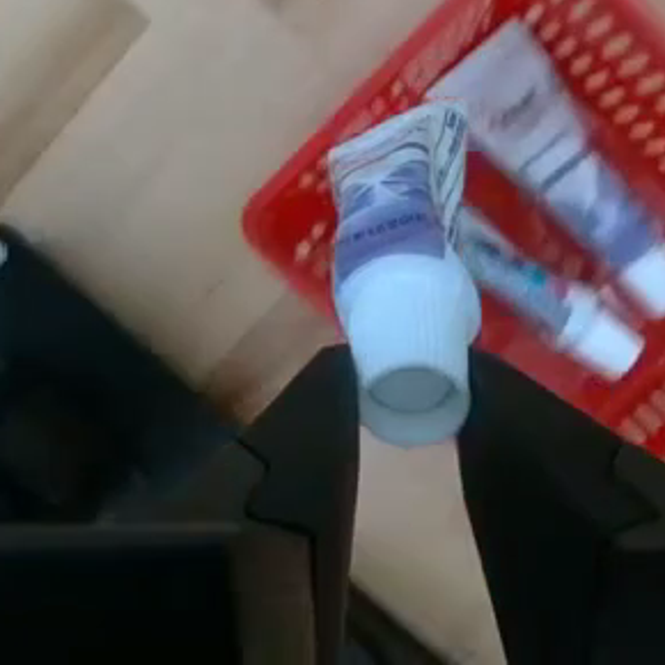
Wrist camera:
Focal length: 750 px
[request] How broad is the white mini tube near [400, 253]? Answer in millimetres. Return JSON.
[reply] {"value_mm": 21}
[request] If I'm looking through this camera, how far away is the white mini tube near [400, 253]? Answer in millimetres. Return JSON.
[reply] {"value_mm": 111}
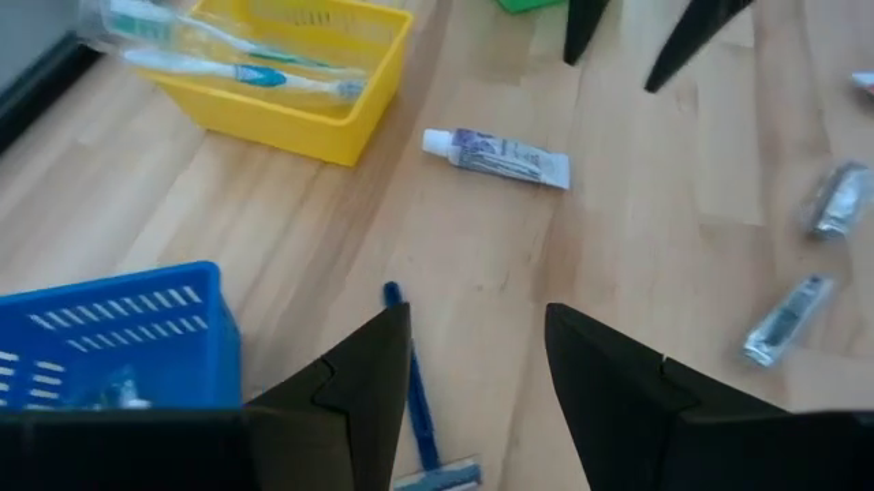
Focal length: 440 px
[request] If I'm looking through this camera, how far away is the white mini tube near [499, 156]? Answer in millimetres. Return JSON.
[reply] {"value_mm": 290}
